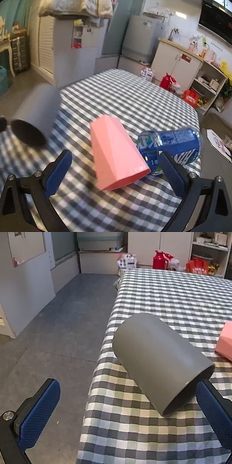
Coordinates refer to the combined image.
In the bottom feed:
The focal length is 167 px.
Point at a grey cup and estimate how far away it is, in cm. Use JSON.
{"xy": [161, 362], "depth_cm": 13.9}
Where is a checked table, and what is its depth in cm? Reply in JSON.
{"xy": [177, 294], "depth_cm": 36.8}
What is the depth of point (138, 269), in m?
0.499
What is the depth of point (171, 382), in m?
0.127
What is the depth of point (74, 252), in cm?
168.0
